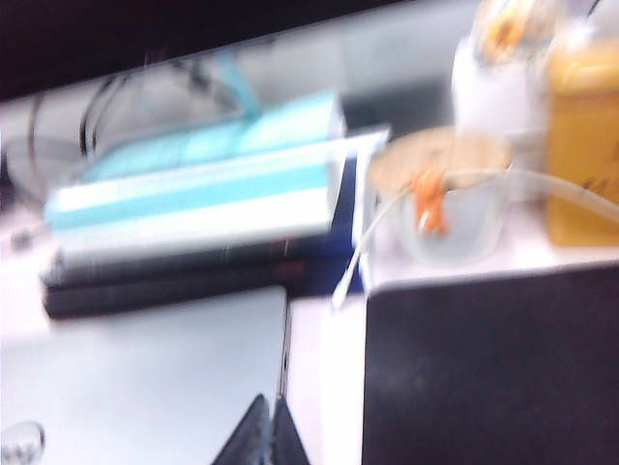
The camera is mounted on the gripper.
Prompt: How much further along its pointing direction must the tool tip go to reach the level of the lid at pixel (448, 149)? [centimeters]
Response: 25.6 cm

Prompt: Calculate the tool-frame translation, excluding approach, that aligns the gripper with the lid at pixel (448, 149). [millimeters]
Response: Right 104 mm, down 40 mm

